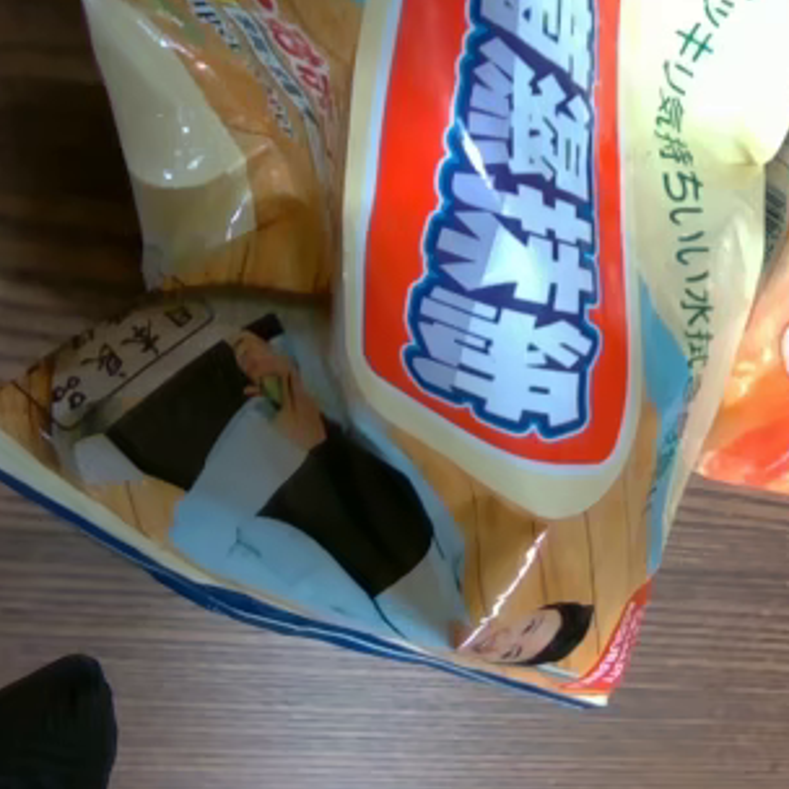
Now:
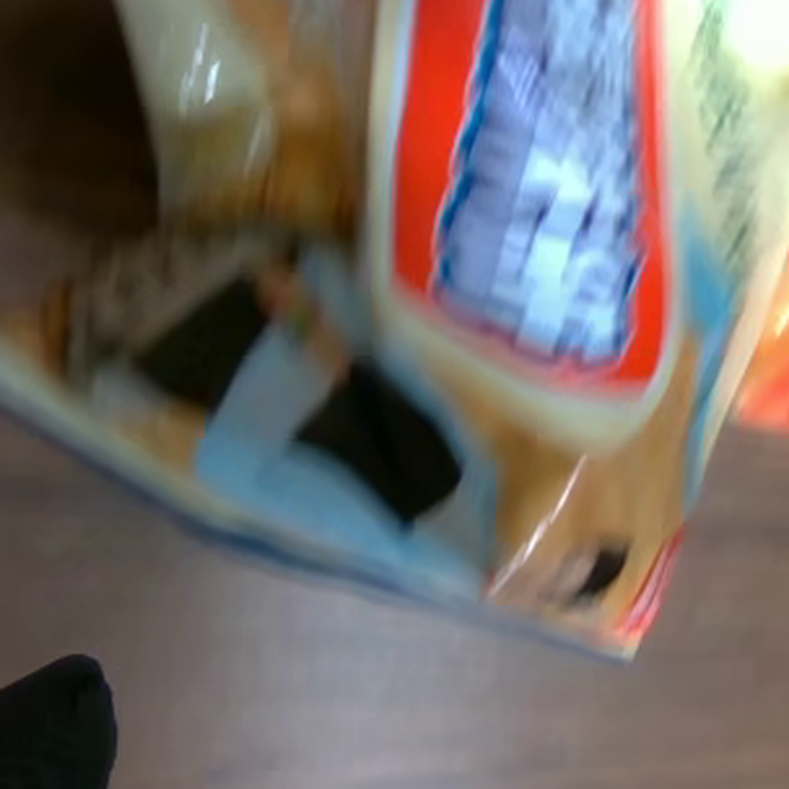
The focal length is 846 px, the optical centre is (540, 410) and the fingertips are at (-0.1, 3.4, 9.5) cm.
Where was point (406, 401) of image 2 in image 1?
[378, 471]
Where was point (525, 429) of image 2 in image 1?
[491, 497]
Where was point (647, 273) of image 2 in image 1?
[609, 343]
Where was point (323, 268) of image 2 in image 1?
[300, 340]
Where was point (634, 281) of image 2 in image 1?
[597, 352]
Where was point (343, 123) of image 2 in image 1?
[323, 199]
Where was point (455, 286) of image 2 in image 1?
[425, 360]
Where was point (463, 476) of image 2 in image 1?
[432, 541]
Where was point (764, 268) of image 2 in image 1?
[722, 341]
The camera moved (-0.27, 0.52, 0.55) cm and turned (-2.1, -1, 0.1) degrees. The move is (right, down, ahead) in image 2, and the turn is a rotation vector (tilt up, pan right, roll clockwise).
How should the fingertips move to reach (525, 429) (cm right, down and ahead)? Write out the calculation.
In image 1: (491, 497)
Lens distortion: small
Corrected for the turn = (491, 497) rotated by (2.1, 1, -0.1) degrees = (506, 466)
Shift in y = 466 - 429 = 37 px
Pixels from centre = 466 - 410 = 56 px
Depth = (focal length * move down - pixels from centre * move ahead) / shift = (846 * 0.52 - 56 * 0.55) / 37 = (439.92 - 30.8) / 37 = 409.12 / 37 = 11.1 cm
Right of the camera = (x - centre x) * depth / focal length = (525 - 540) * 11.1 / 846 = -0.2 cm
Down from the camera = (y - centre y) * depth / focal length = (429 - 410) * 11.1 / 846 = 0.2 cm
From the fingertips = (right, down, depth) - fingertips = (-0.2, 0.2, 11.1) - (-0.1, 3.4, 9.5) = (-0.1, -3.2, 1.6) cm
Between the fingers? no
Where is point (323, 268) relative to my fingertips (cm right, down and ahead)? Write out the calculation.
In image 1: (300, 340)
Lens distortion: small
Corrected for the turn = (300, 340) rotated by (2.1, 1, -0.1) degrees = (315, 309)
Shift in y = 309 - 268 = 41 px
Pixels from centre = 309 - 410 = -101 px
Depth = (focal length * move down - pixels from centre * move ahead) / shift = (846 * 0.52 - (-101) * 0.55) / 41 = (439.92 - (-55.55)) / 41 = 495.47 / 41 = 12.1 cm
Right of the camera = (x - centre x) * depth / focal length = (323 - 540) * 12.1 / 846 = -3.1 cm
Down from the camera = (y - centre y) * depth / focal length = (268 - 410) * 12.1 / 846 = -2.0 cm
From the fingertips = (right, down, depth) - fingertips = (-3.1, -2.0, 12.1) - (-0.1, 3.4, 9.5) = (-3.0, -5.4, 2.6) cm
Between the fingers? no
